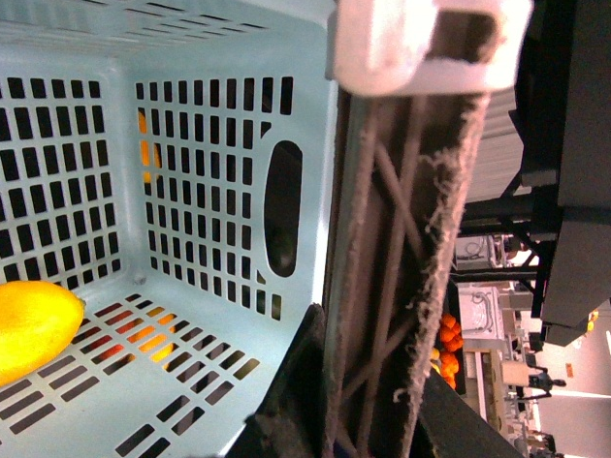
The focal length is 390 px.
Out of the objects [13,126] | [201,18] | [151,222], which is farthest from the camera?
[151,222]

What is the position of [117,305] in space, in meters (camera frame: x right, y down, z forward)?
(-0.165, 0.068, 0.339)

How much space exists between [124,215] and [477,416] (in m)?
0.34

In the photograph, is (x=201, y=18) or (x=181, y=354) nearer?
(x=201, y=18)

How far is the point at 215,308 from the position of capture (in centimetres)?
33.6

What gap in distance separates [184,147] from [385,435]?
0.28 metres

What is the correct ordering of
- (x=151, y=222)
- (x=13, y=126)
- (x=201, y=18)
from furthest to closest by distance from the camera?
(x=151, y=222) > (x=13, y=126) > (x=201, y=18)

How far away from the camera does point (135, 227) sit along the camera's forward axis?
0.36 m

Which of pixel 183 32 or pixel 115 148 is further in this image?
pixel 115 148

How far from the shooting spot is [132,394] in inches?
10.50

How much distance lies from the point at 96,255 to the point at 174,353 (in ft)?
0.38

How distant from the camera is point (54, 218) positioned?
0.29 meters

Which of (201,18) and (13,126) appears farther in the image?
(13,126)

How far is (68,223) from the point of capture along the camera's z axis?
0.993ft

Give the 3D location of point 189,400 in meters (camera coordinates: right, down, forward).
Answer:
(-0.081, 0.120, 0.268)

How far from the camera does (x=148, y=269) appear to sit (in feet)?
1.21

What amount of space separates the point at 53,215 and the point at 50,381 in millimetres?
120

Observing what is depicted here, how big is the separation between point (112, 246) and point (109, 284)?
35 millimetres

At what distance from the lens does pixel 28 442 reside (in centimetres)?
22.9

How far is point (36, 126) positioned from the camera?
266 millimetres

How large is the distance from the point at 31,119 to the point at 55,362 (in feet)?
0.57

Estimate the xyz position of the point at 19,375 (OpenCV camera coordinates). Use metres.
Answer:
(-0.186, 0.095, 0.248)

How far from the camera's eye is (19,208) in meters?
0.27
